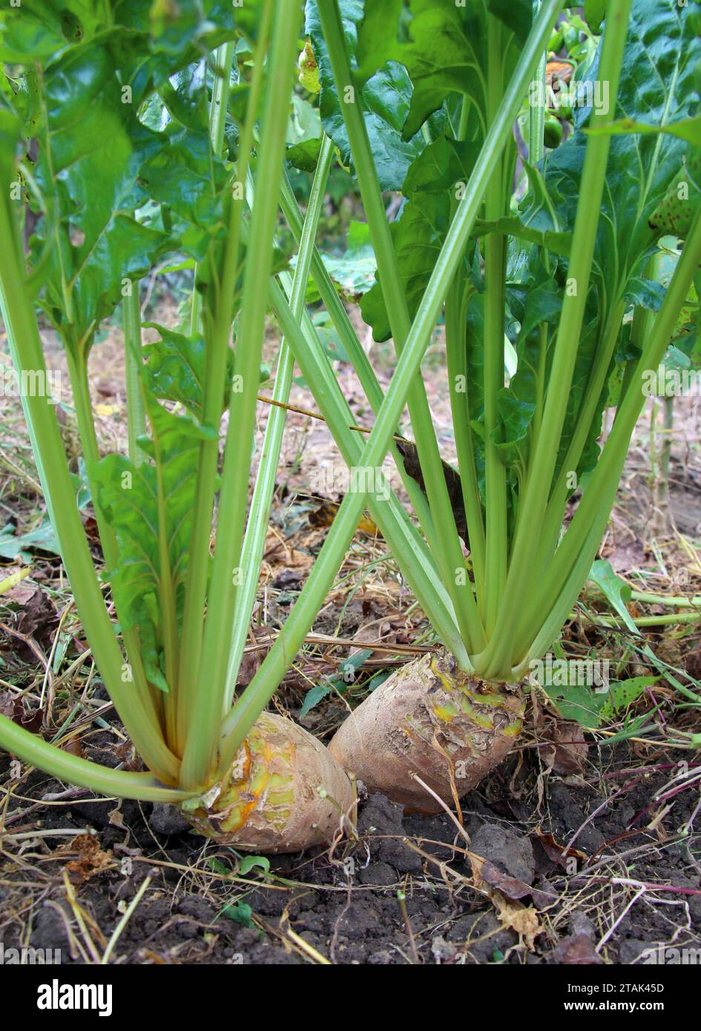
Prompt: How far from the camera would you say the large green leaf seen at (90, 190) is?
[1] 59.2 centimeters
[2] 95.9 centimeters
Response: 1

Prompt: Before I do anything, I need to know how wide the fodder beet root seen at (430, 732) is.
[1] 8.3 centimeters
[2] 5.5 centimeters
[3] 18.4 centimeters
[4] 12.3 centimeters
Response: 4

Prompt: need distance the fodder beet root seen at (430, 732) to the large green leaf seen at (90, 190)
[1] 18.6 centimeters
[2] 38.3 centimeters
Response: 2

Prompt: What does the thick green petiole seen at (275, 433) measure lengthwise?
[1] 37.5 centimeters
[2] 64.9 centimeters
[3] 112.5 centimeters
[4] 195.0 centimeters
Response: 1

